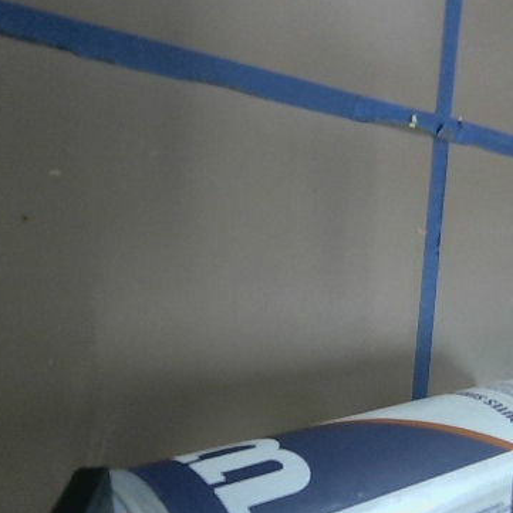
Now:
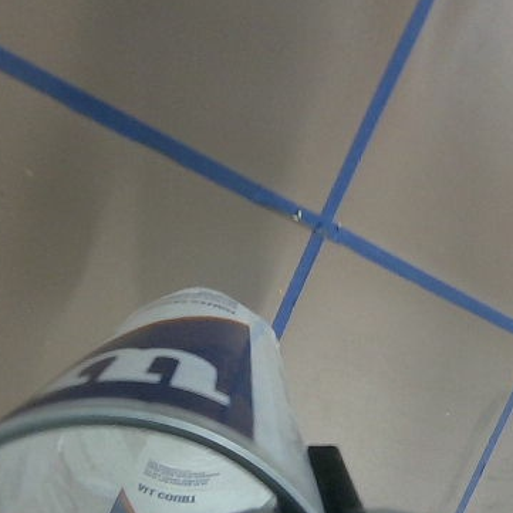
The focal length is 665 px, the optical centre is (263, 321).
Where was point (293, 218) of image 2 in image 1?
[408, 126]
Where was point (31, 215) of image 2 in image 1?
[82, 239]
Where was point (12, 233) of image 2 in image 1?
[63, 277]
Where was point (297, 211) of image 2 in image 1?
[411, 116]
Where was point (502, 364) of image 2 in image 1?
out of view
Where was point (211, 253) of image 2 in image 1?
[326, 211]
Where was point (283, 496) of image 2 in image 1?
moved
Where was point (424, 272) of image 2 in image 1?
out of view
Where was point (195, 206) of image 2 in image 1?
[289, 151]
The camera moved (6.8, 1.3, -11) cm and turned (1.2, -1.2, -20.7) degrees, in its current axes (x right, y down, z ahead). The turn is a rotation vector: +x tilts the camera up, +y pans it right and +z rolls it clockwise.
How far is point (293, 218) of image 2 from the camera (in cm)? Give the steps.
Same point in image 1: (408, 126)
Lens distortion: small
With the camera's turn undone = (408, 126) rotated by (-1.2, 1.2, 20.7) degrees = (479, 206)
Shift in x = 479 - 293 = 186 px
Pixels from centre = 479 - 263 = 216 px
Depth = (focal length * move right - pixels from centre * move ahead) / shift = (665 * 6.8 - 216 * (-11)) / 186 = (4522 - (-2376)) / 186 = 6898 / 186 = 37.1 cm
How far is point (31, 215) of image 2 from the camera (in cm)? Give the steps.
Same point in image 1: (82, 239)
Lens distortion: small
With the camera's turn undone = (82, 239) rotated by (-1.2, 1.2, 20.7) degrees = (135, 198)
Shift in x = 135 - 31 = 104 px
Pixels from centre = 135 - 263 = -128 px
Depth = (focal length * move right - pixels from centre * move ahead) / shift = (665 * 6.8 - (-128) * (-11)) / 104 = (4522 - 1408) / 104 = 3114 / 104 = 29.9 cm
